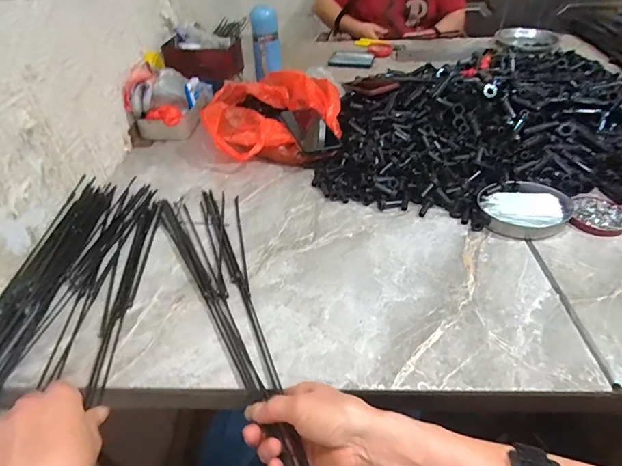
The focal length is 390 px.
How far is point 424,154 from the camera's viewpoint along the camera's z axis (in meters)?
0.667

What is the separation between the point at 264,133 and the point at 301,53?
0.695m

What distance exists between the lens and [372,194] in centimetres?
62.9

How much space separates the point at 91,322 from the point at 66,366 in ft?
0.188

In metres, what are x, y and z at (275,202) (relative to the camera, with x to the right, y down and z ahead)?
(-0.059, -0.050, 0.642)

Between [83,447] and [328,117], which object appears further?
[328,117]

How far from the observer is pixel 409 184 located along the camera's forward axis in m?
0.628

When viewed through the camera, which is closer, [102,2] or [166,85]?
[102,2]

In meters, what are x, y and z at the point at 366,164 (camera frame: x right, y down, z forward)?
(0.096, -0.119, 0.675)

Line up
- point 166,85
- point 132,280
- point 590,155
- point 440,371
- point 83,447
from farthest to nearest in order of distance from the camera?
1. point 166,85
2. point 590,155
3. point 132,280
4. point 440,371
5. point 83,447

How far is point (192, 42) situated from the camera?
88.5cm

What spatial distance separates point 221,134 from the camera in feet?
2.271

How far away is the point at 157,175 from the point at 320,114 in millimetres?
332

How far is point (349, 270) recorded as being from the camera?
0.521 meters

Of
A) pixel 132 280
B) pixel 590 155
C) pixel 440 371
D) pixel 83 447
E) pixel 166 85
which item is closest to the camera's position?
pixel 83 447

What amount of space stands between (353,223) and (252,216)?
0.160m

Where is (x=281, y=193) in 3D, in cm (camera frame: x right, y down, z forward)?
(-4.9, -6.8, 65.9)

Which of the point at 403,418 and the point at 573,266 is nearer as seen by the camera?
the point at 403,418

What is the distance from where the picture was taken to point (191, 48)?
34.98 inches

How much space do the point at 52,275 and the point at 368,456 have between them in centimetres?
45.1

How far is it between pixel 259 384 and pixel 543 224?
469 mm

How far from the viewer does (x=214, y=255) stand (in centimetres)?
55.0

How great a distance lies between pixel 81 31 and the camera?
0.632m
